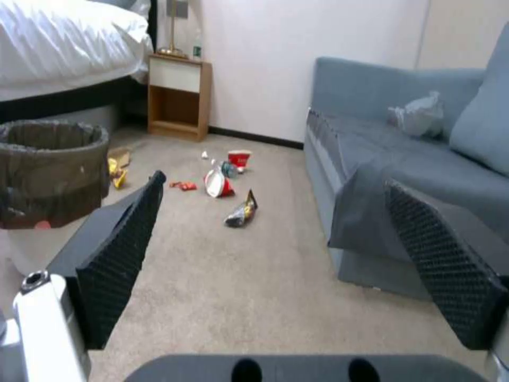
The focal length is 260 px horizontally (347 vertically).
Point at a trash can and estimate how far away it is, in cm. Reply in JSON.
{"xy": [50, 177], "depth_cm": 55.8}
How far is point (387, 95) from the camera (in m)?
1.750
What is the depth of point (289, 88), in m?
1.997
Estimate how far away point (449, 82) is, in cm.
121.0
